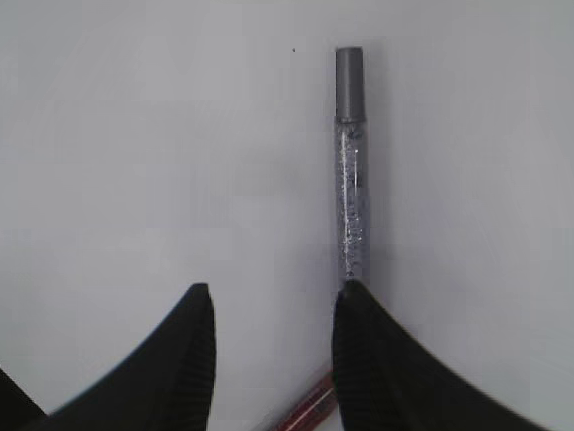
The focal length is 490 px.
Q1. Say the depth of the point at 260,202. No need to be exact. Write numbers in words.
A1. Two hundred forty-four millimetres.

Q2. How far from the camera would you say the point at 569,92 is? No need to be exact. Write numbers in words.
A2. Two hundred seventeen millimetres.

Q3. What is the distance between the point at 83,387 and the point at 412,39, measured point to point? No need to be exact. Write numbers in words.
A3. Two hundred fifty-two millimetres.

Q4. Farther one, the point at 485,255 or the point at 39,362?
A4. The point at 39,362.

